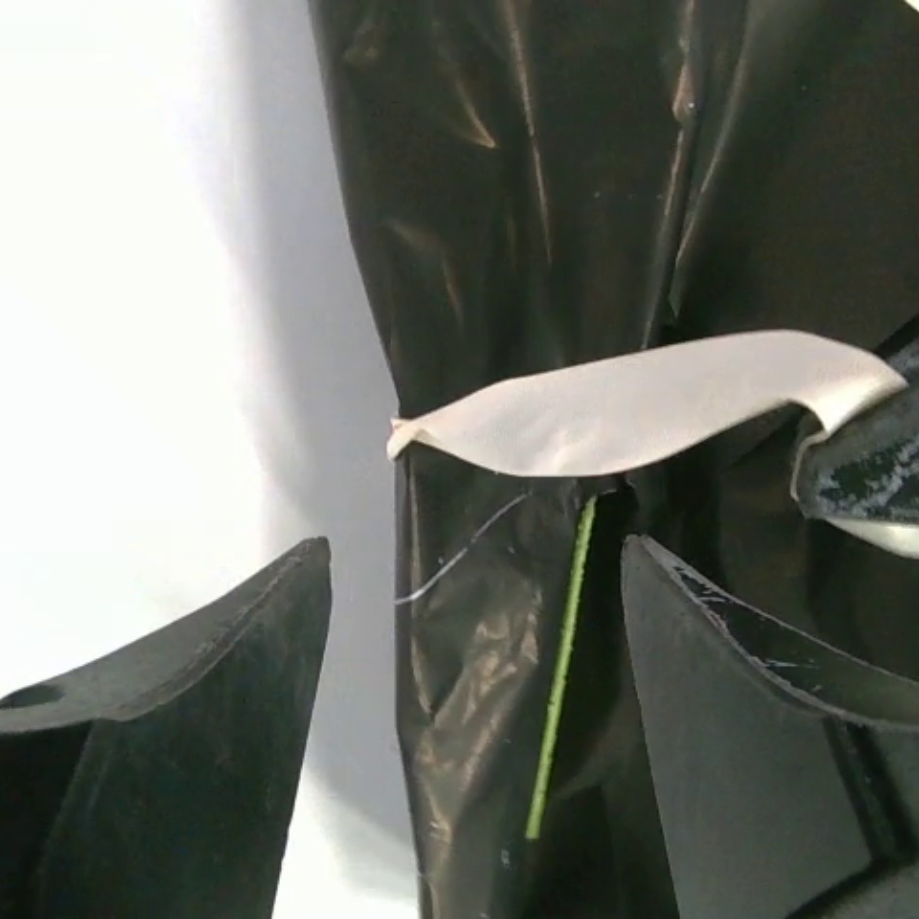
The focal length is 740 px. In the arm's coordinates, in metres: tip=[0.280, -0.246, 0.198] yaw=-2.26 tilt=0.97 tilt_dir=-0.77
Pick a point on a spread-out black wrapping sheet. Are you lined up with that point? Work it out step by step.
Spread-out black wrapping sheet: pixel (582, 180)
Going straight down, the gripper lands at: (441, 540)
Gap right in the image ~ 0.047 m
Gap up in the image ~ 0.123 m
Image right, in the arm's axes = (cos(yaw), sin(yaw)) = (cos(-2.26), sin(-2.26)) = (-0.636, -0.772)
Image up, in the arm's axes = (-sin(yaw), cos(yaw)) = (0.772, -0.636)
Move = gap right * image right + gap up * image up = 0.047 * (-0.636, -0.772) + 0.123 * (0.772, -0.636) = (0.065, -0.115) m
New position = tip + move = (0.280, -0.246) + (0.065, -0.115) = (0.345, -0.361) m
Distance to move = sqrt(0.065**2 + (-0.115)**2) = 0.132 m
Lined up (within 0.02 m)? 0.132 >= 0.02, so no
